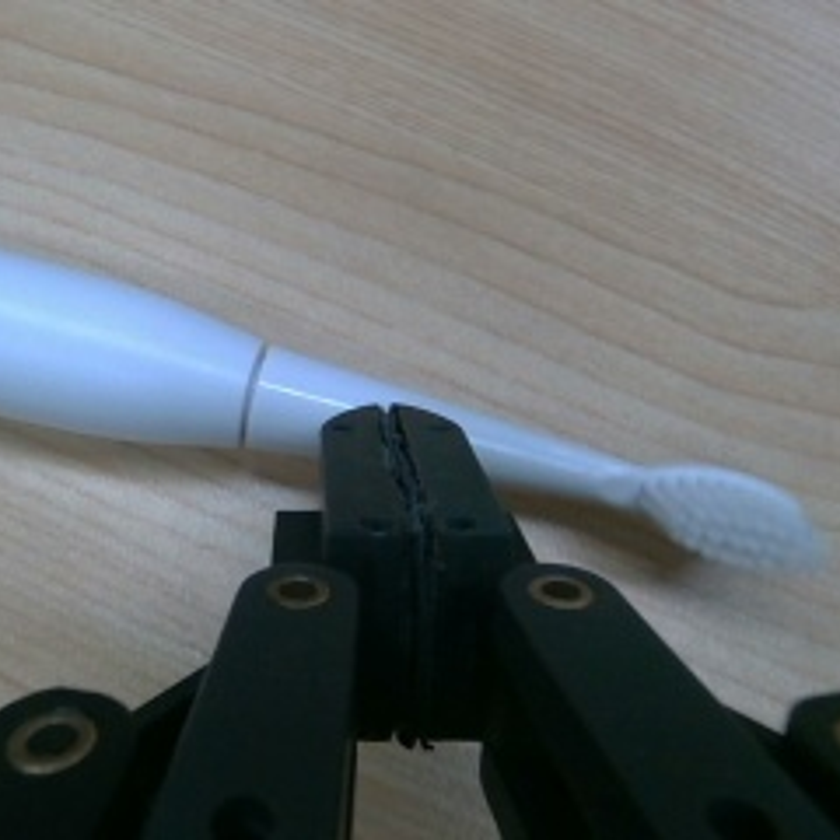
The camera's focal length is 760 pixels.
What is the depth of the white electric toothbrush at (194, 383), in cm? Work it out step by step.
Actual size ≈ 2.0 cm
Edge pixels: (180, 442), (210, 319)
Size in the image = √((210 − 180)² + (442 − 319)²) = 127 px
Distance from the camera = focal length × actual size / size in the image = 760 × 2.0 / 127 = 12.0 cm
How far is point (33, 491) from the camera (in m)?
0.120
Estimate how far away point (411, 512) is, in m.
0.079
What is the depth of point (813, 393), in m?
0.130
